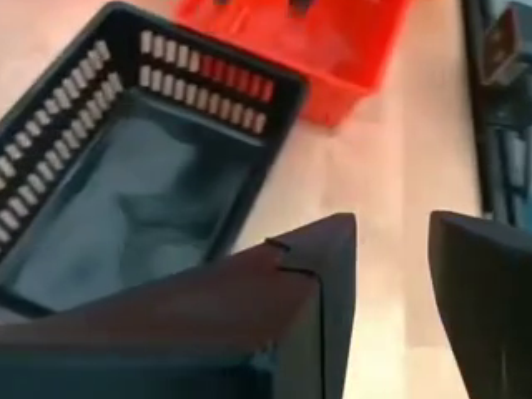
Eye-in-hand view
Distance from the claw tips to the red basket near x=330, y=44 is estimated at 298 mm.
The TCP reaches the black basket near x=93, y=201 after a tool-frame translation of 138 mm left, 65 mm down and 157 mm forward.
